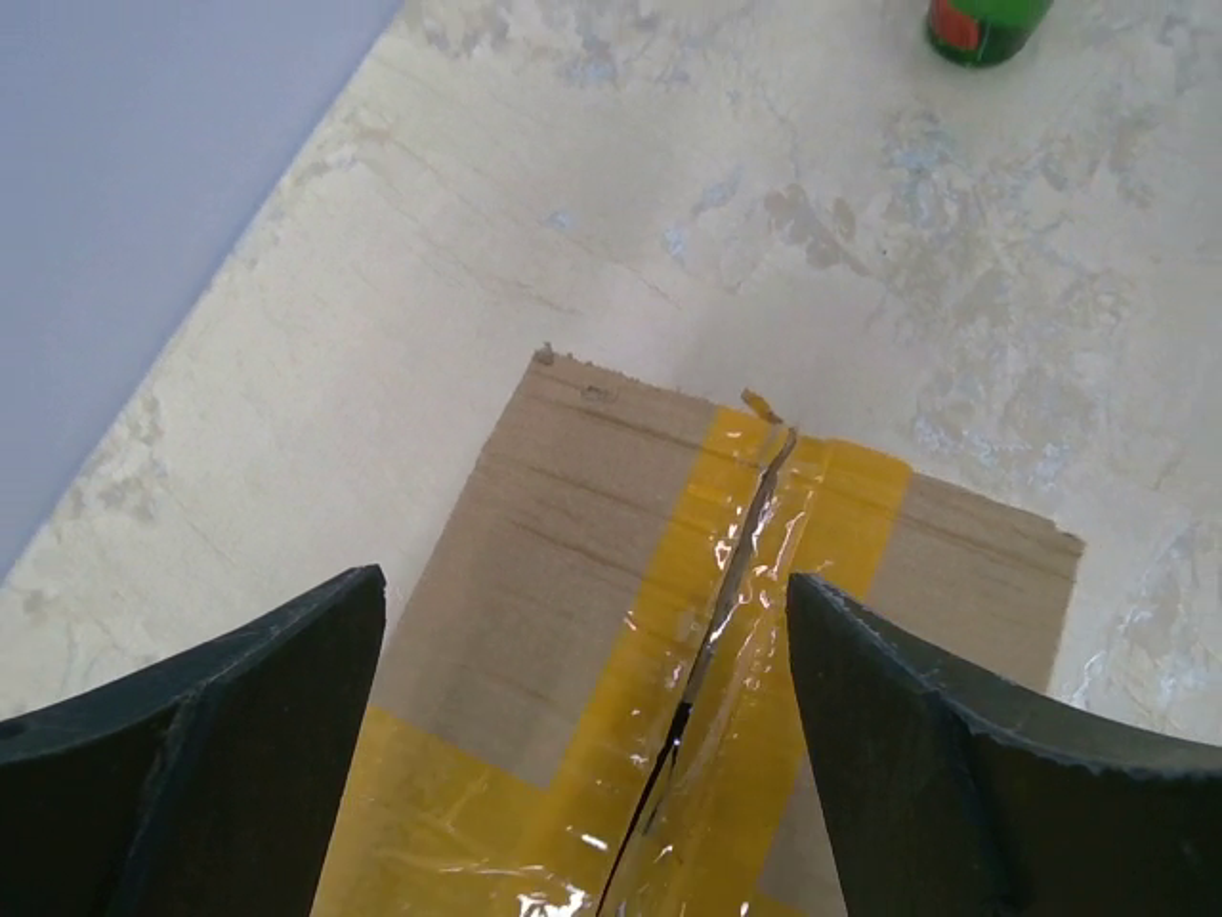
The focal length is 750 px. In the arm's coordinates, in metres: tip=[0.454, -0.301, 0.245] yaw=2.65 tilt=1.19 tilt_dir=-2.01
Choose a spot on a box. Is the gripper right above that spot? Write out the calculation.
Box: at (548, 765)
Spot straight below the gripper: (612, 618)
Gap right in the image ≈ -0.016 m
Gap up in the image ≈ -0.035 m
Image right, in the arm's axes = (cos(yaw), sin(yaw)) = (cos(2.65), sin(2.65)) = (-0.882, 0.472)
Image up, in the arm's axes = (-sin(yaw), cos(yaw)) = (-0.472, -0.882)
Move = gap right × image right + gap up × image up = -0.016 × (-0.882, 0.472) + (-0.035) × (-0.472, -0.882) = (0.031, 0.023) m
Goal = tip + move = (0.454, -0.301) + (0.031, 0.023) = (0.485, -0.278) m
Length of the move = √(0.031² + 0.023²) = 0.039 m
Lined up (within 0.02 m)? 0.039 ≥ 0.02, so no
